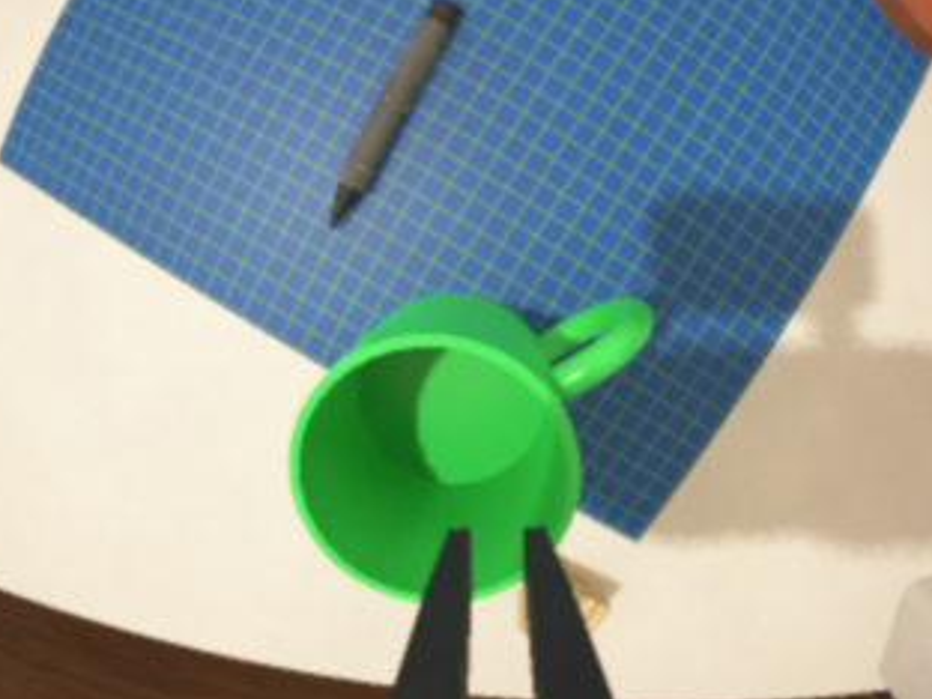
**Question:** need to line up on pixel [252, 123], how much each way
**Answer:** The lateral and vertical move bringing the gripper in line with pixel [252, 123] is 9.4 centimeters to the left and 8.9 centimeters up.

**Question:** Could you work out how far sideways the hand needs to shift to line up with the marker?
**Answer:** The lateral move that lines the hand up with the marker is 3.6 centimeters to the left.

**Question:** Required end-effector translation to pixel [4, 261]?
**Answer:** I can touch pixel [4, 261] with my fingertips by moving 23.1 centimeters to the left, 4.4 centimeters up and 15.8 centimeters forward.

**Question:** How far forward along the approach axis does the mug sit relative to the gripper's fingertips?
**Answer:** The axial distance from the jaws to the mug is 15.2 centimeters.

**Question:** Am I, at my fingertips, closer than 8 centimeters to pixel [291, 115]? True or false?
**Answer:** false

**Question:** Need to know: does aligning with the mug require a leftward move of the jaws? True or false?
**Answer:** true

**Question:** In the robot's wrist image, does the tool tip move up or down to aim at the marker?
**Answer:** To be aimed dead at the marker, I should move in my camera view up.

